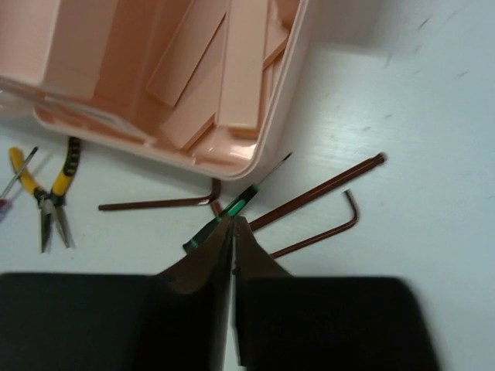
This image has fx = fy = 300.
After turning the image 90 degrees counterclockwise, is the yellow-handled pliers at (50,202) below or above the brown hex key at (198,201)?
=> Below
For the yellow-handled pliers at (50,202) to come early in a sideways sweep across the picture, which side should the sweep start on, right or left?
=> Left
